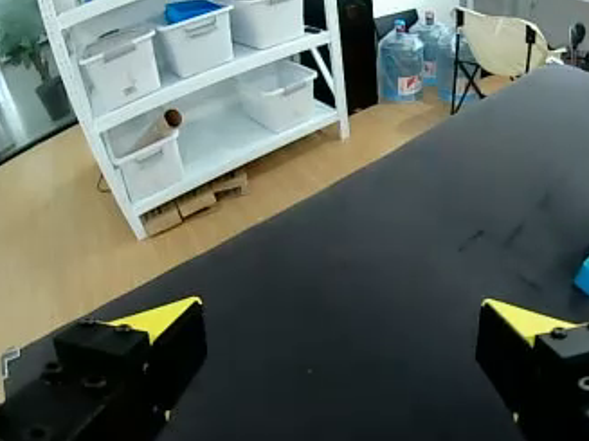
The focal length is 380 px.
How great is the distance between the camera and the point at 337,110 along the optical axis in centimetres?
175.1

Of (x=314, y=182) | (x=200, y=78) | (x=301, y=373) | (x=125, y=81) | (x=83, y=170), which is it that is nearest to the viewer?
(x=301, y=373)

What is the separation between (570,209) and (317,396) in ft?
1.179

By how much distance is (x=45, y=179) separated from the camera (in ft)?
6.671

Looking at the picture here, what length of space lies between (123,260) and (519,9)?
125.04 inches

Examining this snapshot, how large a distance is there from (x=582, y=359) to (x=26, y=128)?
10.815 feet

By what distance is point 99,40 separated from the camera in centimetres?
125.3

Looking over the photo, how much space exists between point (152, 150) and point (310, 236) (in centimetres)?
113.8

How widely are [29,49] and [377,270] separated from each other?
2992 millimetres

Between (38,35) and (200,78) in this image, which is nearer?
(200,78)

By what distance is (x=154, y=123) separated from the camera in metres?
1.404

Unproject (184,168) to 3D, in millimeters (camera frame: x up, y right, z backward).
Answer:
(211, -471, -1562)

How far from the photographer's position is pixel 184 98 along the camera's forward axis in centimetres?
176.1

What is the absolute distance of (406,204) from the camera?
438mm

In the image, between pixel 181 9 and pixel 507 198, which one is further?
pixel 181 9

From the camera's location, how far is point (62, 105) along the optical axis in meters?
2.472

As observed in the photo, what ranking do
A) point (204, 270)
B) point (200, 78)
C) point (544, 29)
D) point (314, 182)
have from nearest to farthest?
point (204, 270)
point (200, 78)
point (314, 182)
point (544, 29)

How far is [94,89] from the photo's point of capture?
45.65 inches

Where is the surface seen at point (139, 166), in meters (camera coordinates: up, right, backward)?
(0.195, -0.615, -1.401)

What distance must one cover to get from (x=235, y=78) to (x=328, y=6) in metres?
0.556

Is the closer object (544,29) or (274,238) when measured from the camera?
(274,238)

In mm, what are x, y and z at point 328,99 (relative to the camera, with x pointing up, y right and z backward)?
(620, 171, -1879)

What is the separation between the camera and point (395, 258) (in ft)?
1.252
